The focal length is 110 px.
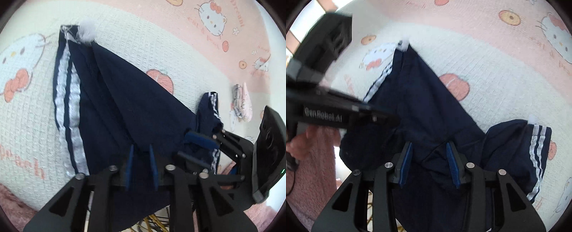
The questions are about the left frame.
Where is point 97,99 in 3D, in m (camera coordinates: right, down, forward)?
(-0.050, -0.023, 0.118)

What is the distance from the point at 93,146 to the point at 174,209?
103mm

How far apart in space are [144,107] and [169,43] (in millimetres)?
156

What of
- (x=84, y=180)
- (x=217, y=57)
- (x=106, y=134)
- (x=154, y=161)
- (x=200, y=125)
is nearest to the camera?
(x=84, y=180)

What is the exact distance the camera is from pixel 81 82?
0.355 feet

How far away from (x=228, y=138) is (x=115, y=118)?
0.636 feet

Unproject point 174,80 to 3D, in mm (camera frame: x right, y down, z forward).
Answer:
(56, -67, 177)

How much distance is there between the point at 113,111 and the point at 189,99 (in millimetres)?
142

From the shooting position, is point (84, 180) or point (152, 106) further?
point (152, 106)

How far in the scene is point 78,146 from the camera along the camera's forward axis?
105mm

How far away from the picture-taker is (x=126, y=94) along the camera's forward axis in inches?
5.22

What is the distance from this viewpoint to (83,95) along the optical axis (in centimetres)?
11.0

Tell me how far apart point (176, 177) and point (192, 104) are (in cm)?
16.4

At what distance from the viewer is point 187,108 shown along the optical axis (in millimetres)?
179

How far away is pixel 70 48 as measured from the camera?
9.9 centimetres

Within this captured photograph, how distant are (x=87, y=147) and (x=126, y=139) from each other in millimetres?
48

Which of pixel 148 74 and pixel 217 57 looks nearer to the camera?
pixel 148 74

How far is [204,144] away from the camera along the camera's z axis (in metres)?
0.16

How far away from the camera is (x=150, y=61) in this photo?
15.7 centimetres

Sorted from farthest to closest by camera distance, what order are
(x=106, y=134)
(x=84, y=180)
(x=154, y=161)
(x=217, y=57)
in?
1. (x=217, y=57)
2. (x=106, y=134)
3. (x=154, y=161)
4. (x=84, y=180)

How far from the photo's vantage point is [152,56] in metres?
0.16

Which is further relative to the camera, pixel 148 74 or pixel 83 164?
pixel 148 74

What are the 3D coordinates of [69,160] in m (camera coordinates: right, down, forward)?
(-0.082, 0.047, 0.099)
